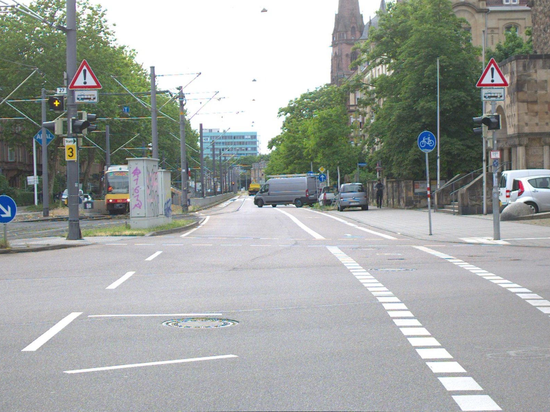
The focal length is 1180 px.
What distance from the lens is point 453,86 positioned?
217ft

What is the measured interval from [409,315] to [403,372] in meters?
3.73

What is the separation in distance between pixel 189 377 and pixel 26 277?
33.0 ft

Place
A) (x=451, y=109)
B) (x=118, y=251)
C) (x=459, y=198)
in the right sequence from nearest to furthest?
(x=118, y=251) → (x=459, y=198) → (x=451, y=109)

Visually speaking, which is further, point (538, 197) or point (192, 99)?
point (192, 99)

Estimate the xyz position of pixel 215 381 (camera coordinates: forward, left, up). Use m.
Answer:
(8.66, 0.44, -1.29)

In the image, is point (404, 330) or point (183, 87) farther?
point (183, 87)

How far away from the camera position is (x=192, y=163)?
70.6m

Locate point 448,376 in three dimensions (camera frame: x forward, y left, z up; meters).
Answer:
(8.89, -1.31, -1.28)

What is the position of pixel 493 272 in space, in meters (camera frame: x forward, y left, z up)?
(18.22, -3.38, -1.03)

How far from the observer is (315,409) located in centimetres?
773

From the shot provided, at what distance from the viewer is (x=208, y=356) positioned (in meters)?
10.1

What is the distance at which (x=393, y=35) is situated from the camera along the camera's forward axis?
7284 cm

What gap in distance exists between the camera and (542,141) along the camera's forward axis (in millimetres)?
51705

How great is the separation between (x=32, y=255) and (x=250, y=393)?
54.3ft

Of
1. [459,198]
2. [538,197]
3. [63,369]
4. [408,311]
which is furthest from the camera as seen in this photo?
[459,198]

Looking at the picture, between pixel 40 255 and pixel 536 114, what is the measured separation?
31.8 m

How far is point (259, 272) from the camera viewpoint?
19.0m

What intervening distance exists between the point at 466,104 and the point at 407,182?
7.94 m

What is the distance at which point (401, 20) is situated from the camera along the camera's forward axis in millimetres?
71516

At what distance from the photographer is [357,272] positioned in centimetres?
1887

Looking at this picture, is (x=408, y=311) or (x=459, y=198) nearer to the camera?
(x=408, y=311)

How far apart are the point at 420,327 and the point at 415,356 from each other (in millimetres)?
1810
